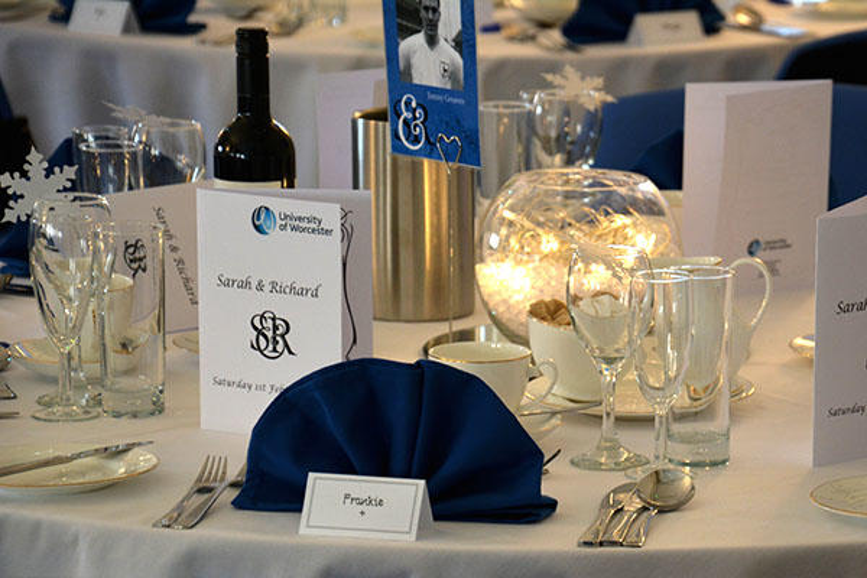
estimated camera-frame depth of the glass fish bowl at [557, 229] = 187.7 cm
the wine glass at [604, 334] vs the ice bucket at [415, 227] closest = The wine glass
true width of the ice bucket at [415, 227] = 10.4 cm
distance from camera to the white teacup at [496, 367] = 162.1 cm
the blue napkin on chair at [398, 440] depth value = 150.6 cm
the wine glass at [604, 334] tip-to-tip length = 17.7 cm
